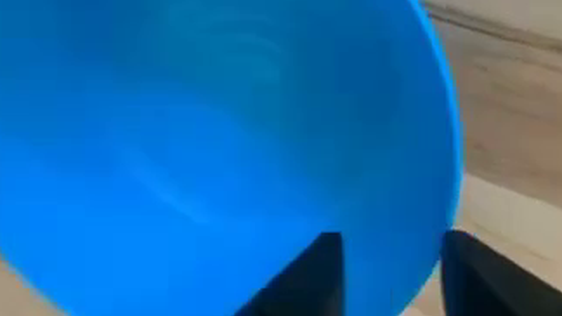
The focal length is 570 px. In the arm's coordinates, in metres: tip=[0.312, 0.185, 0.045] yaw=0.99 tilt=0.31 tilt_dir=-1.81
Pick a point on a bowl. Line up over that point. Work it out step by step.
Bowl: at (188, 105)
Going straight down, the gripper lands at: (412, 207)
Error right in the picture ≈ -0.068 m
Error up in the picture ≈ 0.008 m
Picture right, in the arm's axes = (cos(yaw), sin(yaw)) = (cos(0.99), sin(0.99)) = (0.549, 0.836)
Picture up, in the arm's axes = (-sin(yaw), cos(yaw)) = (-0.836, 0.549)
Move = error right · picture right + error up · picture up = -0.068 · (0.549, 0.836) + 0.008 · (-0.836, 0.549) = (-0.044, -0.052) m
Target = tip + move = (0.312, 0.185) + (-0.044, -0.052) = (0.268, 0.133) m
Length of the move = √((-0.044)² + (-0.052)²) = 0.068 m
Lined up already (within 0.02 m)? 0.068 ≥ 0.02, so no
